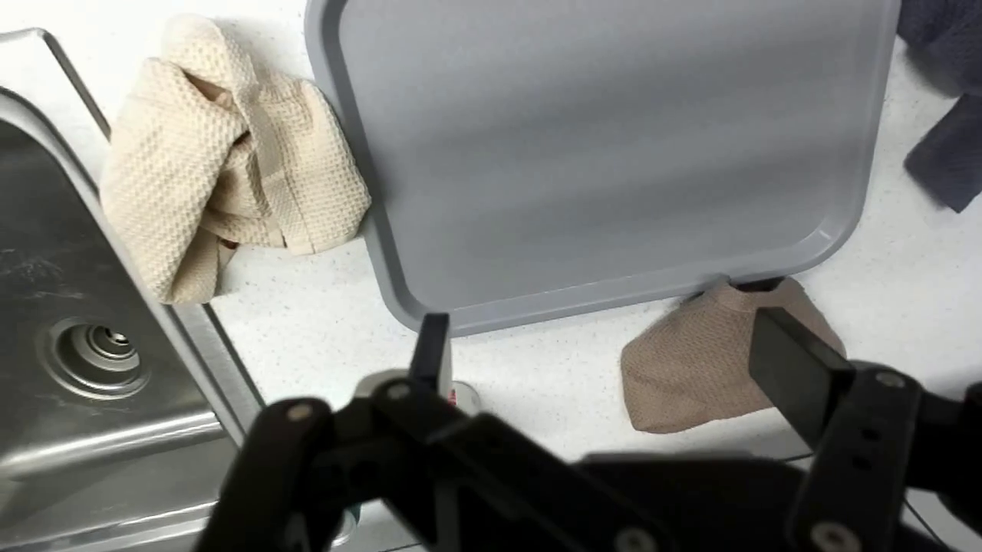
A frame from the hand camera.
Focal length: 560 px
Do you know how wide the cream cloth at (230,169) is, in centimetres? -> 16.3
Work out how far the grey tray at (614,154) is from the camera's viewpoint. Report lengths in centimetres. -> 44.6
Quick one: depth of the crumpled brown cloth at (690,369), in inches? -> 19.9
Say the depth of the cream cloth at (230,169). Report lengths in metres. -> 0.370
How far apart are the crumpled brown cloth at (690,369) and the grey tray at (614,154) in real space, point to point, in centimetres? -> 20.7
